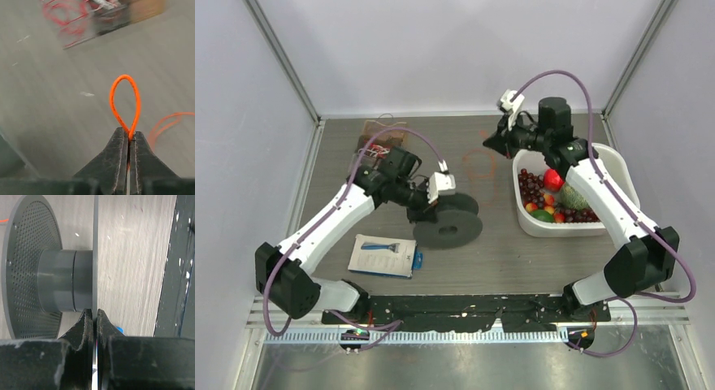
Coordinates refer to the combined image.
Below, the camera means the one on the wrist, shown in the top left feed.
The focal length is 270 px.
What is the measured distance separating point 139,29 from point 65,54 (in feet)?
0.529

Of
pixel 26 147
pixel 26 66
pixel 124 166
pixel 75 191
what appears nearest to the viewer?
pixel 75 191

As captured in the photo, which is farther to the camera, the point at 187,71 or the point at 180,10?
the point at 180,10

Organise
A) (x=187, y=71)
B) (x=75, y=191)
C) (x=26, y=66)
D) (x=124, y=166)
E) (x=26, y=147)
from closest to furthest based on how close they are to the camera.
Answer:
(x=75, y=191) < (x=124, y=166) < (x=26, y=147) < (x=187, y=71) < (x=26, y=66)

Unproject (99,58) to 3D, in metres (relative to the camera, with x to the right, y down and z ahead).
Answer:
(0.005, -0.077, 0.535)

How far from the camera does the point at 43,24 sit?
1.923ft

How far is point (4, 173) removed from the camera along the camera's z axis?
1.040 ft

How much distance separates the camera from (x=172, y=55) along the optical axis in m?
0.521

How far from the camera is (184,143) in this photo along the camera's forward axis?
1.456 ft

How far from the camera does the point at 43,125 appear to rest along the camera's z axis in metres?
0.485

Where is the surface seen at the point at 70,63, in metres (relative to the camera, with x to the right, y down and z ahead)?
(-0.052, -0.067, 0.537)

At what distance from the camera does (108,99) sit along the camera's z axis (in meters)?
0.495

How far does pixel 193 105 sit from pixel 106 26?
0.233 metres

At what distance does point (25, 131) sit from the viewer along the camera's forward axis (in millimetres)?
484

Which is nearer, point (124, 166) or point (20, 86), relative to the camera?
point (124, 166)

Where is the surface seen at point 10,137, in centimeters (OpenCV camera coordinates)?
(-14.9, 7.0, 48.2)

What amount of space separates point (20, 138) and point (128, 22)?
310 mm

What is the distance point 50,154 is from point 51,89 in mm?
124

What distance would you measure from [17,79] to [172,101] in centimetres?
29.7

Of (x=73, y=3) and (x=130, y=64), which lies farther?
(x=73, y=3)

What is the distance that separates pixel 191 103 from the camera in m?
0.473

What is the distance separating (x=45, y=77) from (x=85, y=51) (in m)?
0.093

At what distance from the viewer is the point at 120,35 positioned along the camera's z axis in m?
0.555
